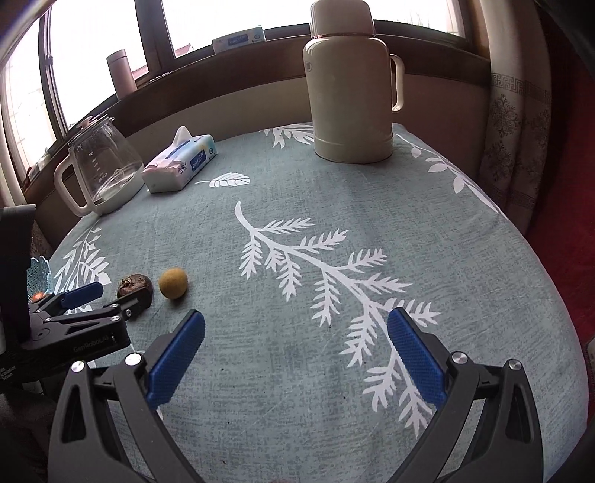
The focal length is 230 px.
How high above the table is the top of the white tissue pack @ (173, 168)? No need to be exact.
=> ~0.05 m
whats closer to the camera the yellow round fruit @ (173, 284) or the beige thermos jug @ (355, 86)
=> the yellow round fruit
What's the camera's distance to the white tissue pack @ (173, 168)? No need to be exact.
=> ~0.31 m
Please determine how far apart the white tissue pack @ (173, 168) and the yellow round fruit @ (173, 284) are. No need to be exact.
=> ~0.22 m
